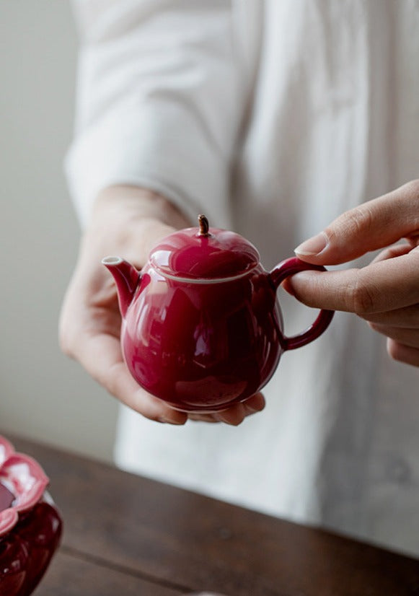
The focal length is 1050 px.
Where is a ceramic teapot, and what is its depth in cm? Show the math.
Location: (204, 319)
Edge pixels: (120, 301), (314, 338)
Size in pixels = √((314 − 120)² + (338 − 301)²) = 197 px
True size ≈ 9.2 cm
Depth = focal length × true size ÷ size in pixels = 1050 × 9.2 ÷ 197 = 49.0 cm
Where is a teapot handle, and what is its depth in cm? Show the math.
Location: (323, 314)
Edge pixels: (289, 258), (309, 342)
Size in pixels = √((309 − 289)² + (342 − 258)²) = 86 px
True size ≈ 4.2 cm
Depth = focal length × true size ÷ size in pixels = 1050 × 4.2 ÷ 86 = 51.3 cm
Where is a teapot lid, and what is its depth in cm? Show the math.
Location: (204, 254)
Edge pixels: (151, 254), (257, 252)
Size in pixels = √((257 − 151)² + (254 − 252)²) = 106 px
True size ≈ 4.9 cm
Depth = focal length × true size ÷ size in pixels = 1050 × 4.9 ÷ 106 = 48.5 cm
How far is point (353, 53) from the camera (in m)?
0.663
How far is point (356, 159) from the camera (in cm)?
67.6
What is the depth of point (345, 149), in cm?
67.9
